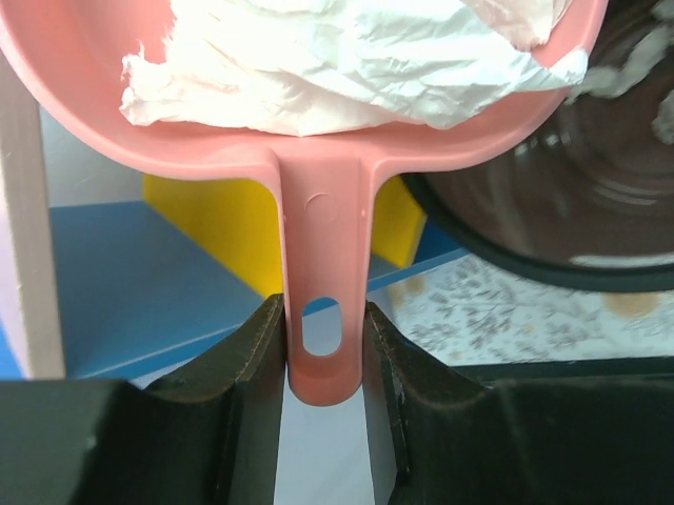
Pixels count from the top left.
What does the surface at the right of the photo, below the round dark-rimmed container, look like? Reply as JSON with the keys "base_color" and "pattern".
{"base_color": "white", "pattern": "speckled"}

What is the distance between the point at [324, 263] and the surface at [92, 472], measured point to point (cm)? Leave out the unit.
9.2

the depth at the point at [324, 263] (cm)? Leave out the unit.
12.1

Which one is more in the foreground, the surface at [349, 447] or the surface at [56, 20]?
surface at [56, 20]

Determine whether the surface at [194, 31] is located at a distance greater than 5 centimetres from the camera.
yes

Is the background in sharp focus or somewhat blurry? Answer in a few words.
Somewhat blurry

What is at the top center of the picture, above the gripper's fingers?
It is the bowl of a pink spoon or scoop with crumpled white paper or wrapper in it.

